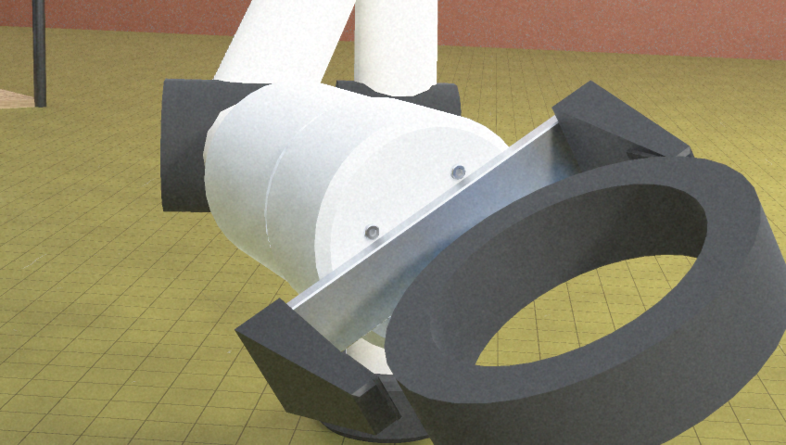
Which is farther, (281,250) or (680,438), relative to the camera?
(680,438)

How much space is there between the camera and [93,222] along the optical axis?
1.233 metres

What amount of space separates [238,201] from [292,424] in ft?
0.958

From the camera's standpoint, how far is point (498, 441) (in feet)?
1.022

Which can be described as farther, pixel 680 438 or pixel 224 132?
pixel 680 438

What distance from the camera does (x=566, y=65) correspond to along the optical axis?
3.038 meters

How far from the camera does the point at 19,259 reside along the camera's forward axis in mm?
1089

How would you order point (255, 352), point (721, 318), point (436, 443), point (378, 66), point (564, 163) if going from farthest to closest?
point (378, 66), point (564, 163), point (255, 352), point (436, 443), point (721, 318)

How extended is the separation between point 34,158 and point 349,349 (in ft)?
3.038

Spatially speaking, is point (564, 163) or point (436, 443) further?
point (564, 163)

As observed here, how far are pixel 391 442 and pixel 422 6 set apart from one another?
235mm

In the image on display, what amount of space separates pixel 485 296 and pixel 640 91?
2.234 m

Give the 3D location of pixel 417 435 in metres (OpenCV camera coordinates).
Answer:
(0.013, 0.115, 0.723)

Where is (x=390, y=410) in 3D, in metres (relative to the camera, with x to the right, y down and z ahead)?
(-0.001, 0.049, 0.352)

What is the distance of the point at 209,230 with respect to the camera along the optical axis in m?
1.221

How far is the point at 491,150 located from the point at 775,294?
0.130 m

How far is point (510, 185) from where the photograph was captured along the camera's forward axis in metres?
0.423

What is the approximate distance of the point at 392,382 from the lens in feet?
2.348

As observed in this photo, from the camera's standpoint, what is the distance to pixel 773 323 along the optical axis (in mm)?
313

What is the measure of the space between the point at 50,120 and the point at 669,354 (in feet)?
5.467

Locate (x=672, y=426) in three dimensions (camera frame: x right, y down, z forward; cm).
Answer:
(6.3, 4.6, 30.2)

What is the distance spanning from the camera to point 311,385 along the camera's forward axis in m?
0.368

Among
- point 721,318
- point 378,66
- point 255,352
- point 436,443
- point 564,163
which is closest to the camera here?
point 721,318
